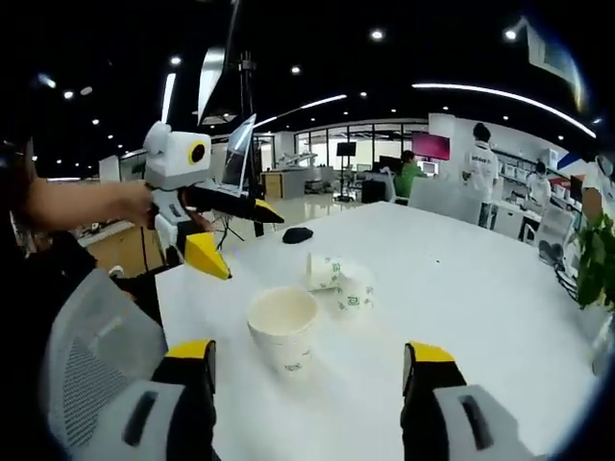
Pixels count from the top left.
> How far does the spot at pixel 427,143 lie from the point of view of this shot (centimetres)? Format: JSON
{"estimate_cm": 224.1}
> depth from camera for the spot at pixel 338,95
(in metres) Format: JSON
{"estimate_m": 3.301}
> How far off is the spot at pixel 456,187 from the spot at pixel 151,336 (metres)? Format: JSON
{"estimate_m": 1.309}
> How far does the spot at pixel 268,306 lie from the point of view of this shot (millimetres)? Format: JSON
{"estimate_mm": 206}
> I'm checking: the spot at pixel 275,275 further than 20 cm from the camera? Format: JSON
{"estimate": true}
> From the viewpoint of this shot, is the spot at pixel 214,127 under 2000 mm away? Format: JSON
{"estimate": false}
